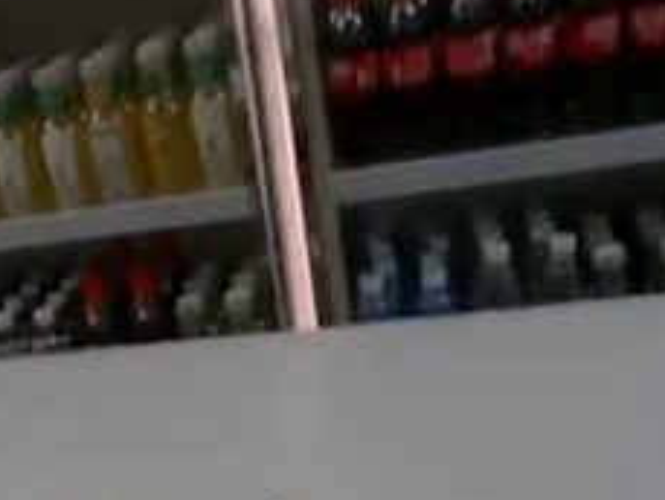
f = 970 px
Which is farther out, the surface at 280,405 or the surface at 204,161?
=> The surface at 204,161
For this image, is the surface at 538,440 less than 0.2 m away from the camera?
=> Nope
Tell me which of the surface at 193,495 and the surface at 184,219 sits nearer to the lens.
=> The surface at 193,495
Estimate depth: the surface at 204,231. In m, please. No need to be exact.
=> 1.5 m
